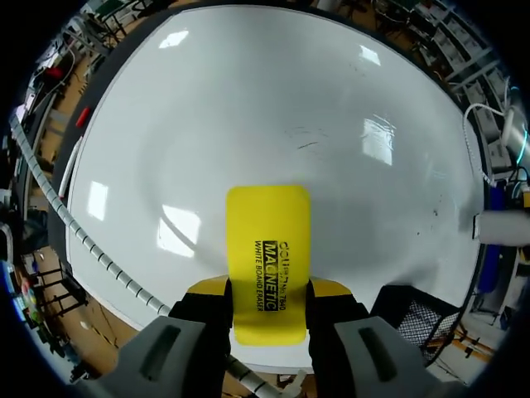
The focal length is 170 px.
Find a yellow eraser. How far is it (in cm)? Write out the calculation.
Position in the image: (267, 217)
Endpoints: (228, 265), (309, 265)
Span in pixels = 309 - 228 = 81 px
Actual span ≈ 4.4 cm
Depth = focal length * actual span / span in pixels = 170 * 4.4 / 81 = 9.2 cm
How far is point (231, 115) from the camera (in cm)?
15.9
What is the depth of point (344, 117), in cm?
16.5
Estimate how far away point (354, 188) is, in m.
0.16
